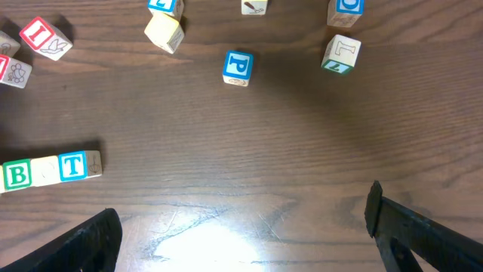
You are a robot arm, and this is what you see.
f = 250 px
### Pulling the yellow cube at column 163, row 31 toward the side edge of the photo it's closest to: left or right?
Left.

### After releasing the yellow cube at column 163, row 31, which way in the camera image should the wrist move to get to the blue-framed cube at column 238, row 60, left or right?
Right.

